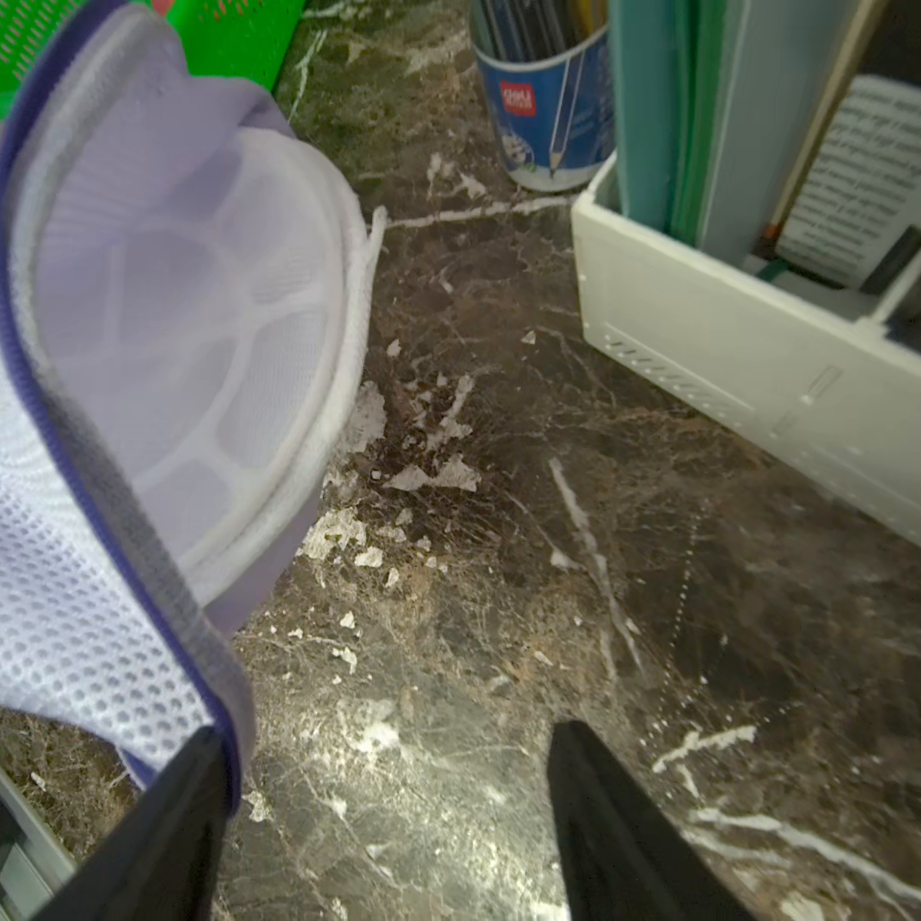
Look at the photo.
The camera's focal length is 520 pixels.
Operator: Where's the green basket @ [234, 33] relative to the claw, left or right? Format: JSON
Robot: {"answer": "left"}
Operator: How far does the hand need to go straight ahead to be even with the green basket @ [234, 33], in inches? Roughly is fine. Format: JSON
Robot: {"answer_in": 13}
